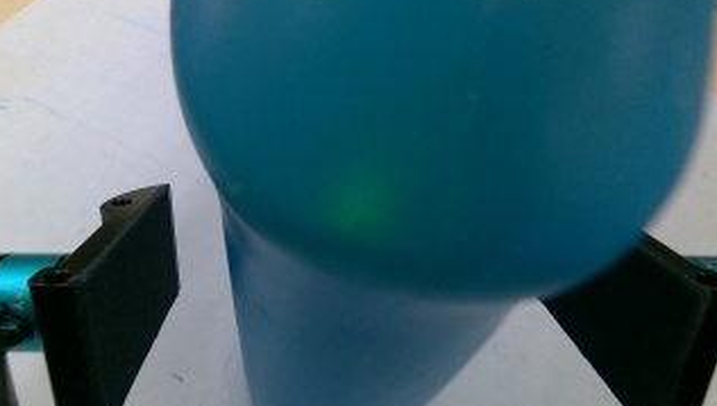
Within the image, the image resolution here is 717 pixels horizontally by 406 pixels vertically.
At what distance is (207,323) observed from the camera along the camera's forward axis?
183mm

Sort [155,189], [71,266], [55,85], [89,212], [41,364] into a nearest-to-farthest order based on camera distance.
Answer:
[71,266] < [155,189] < [41,364] < [89,212] < [55,85]

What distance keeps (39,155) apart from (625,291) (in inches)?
8.95

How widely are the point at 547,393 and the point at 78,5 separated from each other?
30.0 cm

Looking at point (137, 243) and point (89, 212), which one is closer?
point (137, 243)

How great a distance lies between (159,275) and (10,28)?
0.770 feet

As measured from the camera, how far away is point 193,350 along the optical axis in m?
0.177

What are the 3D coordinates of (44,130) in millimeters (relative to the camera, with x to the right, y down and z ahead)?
(-146, -34, 216)

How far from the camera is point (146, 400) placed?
165 millimetres

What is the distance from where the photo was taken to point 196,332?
18.0 centimetres

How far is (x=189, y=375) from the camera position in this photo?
172 mm

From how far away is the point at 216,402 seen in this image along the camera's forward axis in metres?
0.169

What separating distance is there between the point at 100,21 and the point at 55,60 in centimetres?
3.5

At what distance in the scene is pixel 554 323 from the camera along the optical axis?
0.677 ft

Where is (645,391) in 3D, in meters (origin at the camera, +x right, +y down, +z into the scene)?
(0.044, 0.029, 0.080)

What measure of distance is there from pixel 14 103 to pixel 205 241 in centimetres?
12.2

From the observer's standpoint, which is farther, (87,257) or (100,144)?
(100,144)

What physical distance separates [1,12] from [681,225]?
387mm

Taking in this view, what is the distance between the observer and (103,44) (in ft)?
0.817

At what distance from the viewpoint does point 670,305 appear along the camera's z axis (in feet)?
0.248

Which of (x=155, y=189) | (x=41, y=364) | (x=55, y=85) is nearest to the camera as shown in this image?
(x=155, y=189)

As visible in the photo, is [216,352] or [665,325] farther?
[216,352]

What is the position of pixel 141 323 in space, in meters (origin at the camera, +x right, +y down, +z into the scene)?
(-0.039, 0.022, 0.086)
